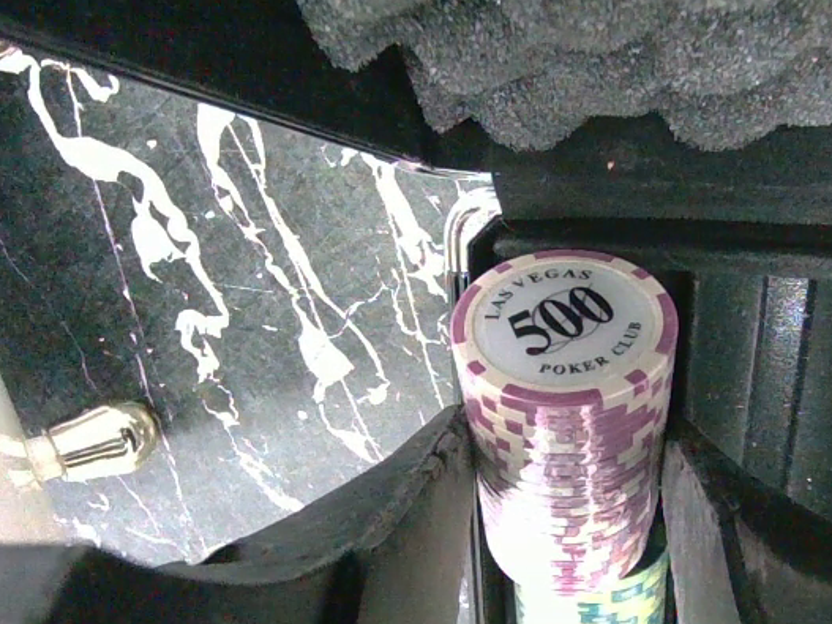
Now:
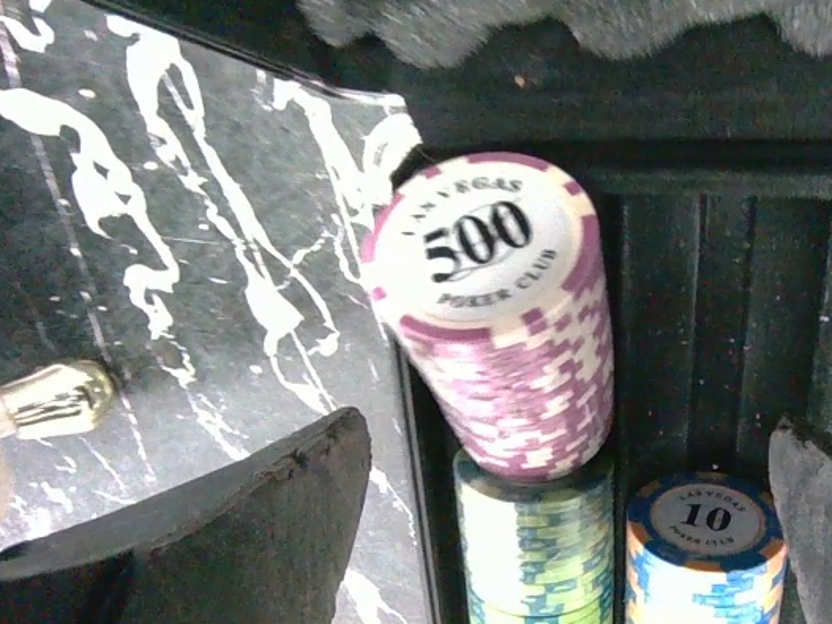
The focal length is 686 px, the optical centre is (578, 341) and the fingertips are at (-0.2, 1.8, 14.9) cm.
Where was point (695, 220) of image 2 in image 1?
[757, 291]
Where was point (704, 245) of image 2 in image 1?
[765, 314]
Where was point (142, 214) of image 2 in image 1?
[197, 260]
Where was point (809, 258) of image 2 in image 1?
out of view
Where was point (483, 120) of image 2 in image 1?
[569, 199]
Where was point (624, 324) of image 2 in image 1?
[687, 387]
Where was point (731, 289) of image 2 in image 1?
[789, 357]
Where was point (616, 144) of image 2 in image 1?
[697, 225]
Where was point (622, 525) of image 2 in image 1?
[672, 592]
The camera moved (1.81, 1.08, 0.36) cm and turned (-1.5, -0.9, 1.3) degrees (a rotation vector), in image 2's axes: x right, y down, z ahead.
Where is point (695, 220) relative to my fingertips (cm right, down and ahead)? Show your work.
In image 1: (757, 291)
Lens distortion: small
Without the rotation = (757, 291) rotated by (1.5, 0.9, -1.3) degrees = (768, 268)
Shift in x = 768 - 695 = 73 px
Pixels from centre = 768 - 578 = 190 px
Depth = (focal length * move right - pixels from centre * move ahead) / shift = (686 * 1.81 - 190 * 0.36) / 73 = (1241.66 - 68.4) / 73 = 1173.26 / 73 = 16.1 cm
Right of the camera = (x - centre x) * depth / focal length = (695 - 578) * 16.1 / 686 = 2.7 cm
Down from the camera = (y - centre y) * depth / focal length = (220 - 341) * 16.1 / 686 = -2.8 cm
Offset = (right, down, depth) - fingertips = (2.7, -2.8, 16.1) - (-0.2, 1.8, 14.9) = (2.9, -4.6, 1.2) cm
Between the fingers? no
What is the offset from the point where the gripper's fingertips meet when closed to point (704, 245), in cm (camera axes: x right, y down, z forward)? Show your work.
In image 1: (765, 314)
Lens distortion: small
Without the rotation = (765, 314) rotated by (1.5, 0.9, -1.3) degrees = (776, 291)
Shift in x = 776 - 704 = 72 px
Pixels from centre = 776 - 578 = 198 px
Depth = (focal length * move right - pixels from centre * move ahead) / shift = (686 * 1.81 - 198 * 0.36) / 72 = (1241.66 - 71.28) / 72 = 1170.38 / 72 = 16.3 cm
Right of the camera = (x - centre x) * depth / focal length = (704 - 578) * 16.3 / 686 = 3.0 cm
Down from the camera = (y - centre y) * depth / focal length = (245 - 341) * 16.3 / 686 = -2.3 cm
Offset = (right, down, depth) - fingertips = (3.0, -2.3, 16.3) - (-0.2, 1.8, 14.9) = (3.2, -4.1, 1.4) cm
Between the fingers? no
